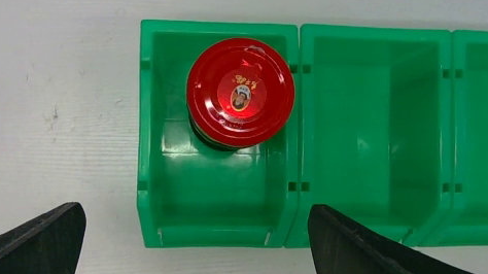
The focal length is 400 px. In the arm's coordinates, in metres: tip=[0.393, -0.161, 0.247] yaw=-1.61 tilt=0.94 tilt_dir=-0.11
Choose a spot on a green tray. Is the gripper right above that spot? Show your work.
Green tray: at (413, 134)
Where the gripper would land: (182, 196)
Gap right in the picture: about 0.196 m
Gap up in the picture: about 0.056 m
Picture right, in the arm's axes = (cos(yaw), sin(yaw)) = (cos(-1.61), sin(-1.61)) = (-0.039, -0.999)
Picture up, in the arm's axes = (-sin(yaw), cos(yaw)) = (0.999, -0.039)
Move = gap right * picture right + gap up * picture up = 0.196 * (-0.039, -0.999) + 0.056 * (0.999, -0.039) = (0.048, -0.198) m
Target = tip + move = (0.393, -0.161) + (0.048, -0.198) = (0.441, -0.359) m
Length of the move = sqrt(0.048^2 + (-0.198)^2) = 0.204 m
Lined up (within 0.02 m)? 0.204 >= 0.02, so no
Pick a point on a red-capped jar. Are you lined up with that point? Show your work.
Red-capped jar: at (241, 88)
Where the gripper would land: (182, 196)
Gap right in the picture: about 0.030 m
Gap up in the picture: about 0.068 m
Picture right, in the arm's axes = (cos(yaw), sin(yaw)) = (cos(-1.61), sin(-1.61)) = (-0.039, -0.999)
Picture up, in the arm's axes = (-sin(yaw), cos(yaw)) = (0.999, -0.039)
Move = gap right * picture right + gap up * picture up = 0.030 * (-0.039, -0.999) + 0.068 * (0.999, -0.039) = (0.067, -0.033) m
Target = tip + move = (0.393, -0.161) + (0.067, -0.033) = (0.460, -0.194) m
Length of the move = sqrt(0.067^2 + (-0.033)^2) = 0.075 m
Lined up (within 0.02 m)? 0.075 >= 0.02, so no
